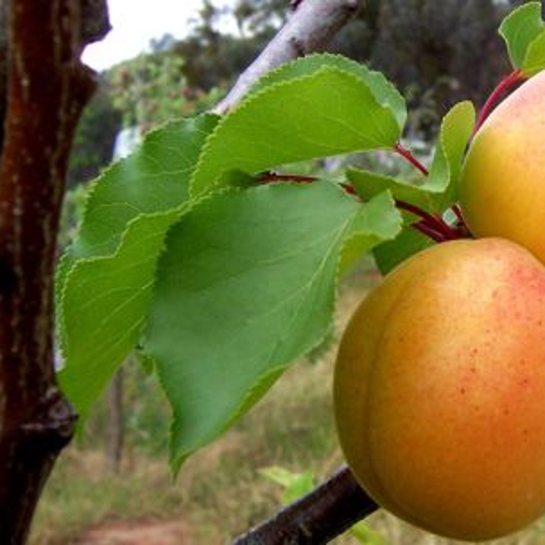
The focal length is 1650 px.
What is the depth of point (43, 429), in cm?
22.4
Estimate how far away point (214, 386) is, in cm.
25.6
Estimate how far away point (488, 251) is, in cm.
28.2
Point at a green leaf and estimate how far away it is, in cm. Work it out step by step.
Location: (122, 255)
Edges: (69, 398), (173, 122)
Span in pixels = sqrt((173 - 69)^2 + (398 - 122)^2) = 295 px
Physical span ≈ 5.1 cm
Depth = focal length * physical span / span in pixels = 1650 * 5.1 / 295 = 28.5 cm
